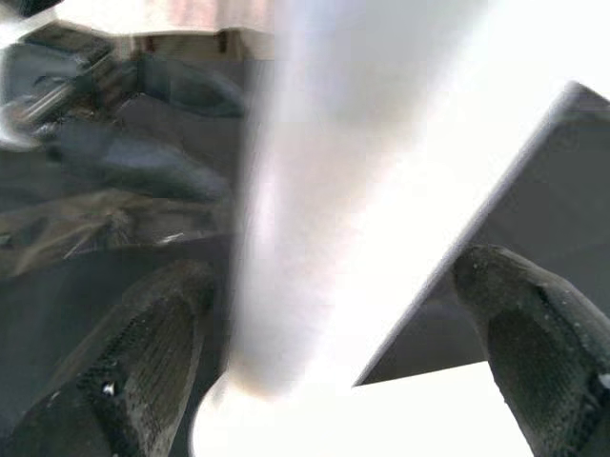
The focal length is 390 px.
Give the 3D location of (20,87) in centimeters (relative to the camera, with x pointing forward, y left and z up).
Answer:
(16.3, 12.0, 5.8)

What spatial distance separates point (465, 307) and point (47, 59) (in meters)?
0.183

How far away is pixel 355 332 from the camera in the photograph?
0.092 meters

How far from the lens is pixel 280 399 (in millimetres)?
117

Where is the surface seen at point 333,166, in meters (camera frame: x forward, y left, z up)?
(0.064, -0.005, 0.010)

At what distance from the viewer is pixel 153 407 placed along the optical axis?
68 mm

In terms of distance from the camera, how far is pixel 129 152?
153 millimetres

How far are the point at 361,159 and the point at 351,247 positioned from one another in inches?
0.75

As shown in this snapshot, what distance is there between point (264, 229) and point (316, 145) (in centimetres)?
2.4

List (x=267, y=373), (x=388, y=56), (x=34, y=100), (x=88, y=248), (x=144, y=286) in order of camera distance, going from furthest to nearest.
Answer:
(x=88, y=248), (x=34, y=100), (x=267, y=373), (x=144, y=286), (x=388, y=56)

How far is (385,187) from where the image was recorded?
0.064 meters

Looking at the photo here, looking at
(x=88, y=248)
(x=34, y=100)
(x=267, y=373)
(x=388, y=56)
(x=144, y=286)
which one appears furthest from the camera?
(x=88, y=248)

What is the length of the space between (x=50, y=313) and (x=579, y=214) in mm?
390

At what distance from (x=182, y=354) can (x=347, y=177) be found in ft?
0.158

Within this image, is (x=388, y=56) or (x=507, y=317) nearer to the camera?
(x=388, y=56)

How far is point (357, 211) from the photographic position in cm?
6.8

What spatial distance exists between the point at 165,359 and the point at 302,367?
1.62 inches

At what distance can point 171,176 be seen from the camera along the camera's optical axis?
0.151 meters

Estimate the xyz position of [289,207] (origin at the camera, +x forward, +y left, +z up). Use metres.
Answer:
(0.072, 0.003, 0.003)

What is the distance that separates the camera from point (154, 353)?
0.067 meters

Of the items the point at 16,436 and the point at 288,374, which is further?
the point at 288,374

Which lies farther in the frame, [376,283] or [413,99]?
[376,283]

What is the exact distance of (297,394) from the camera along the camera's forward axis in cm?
11.4
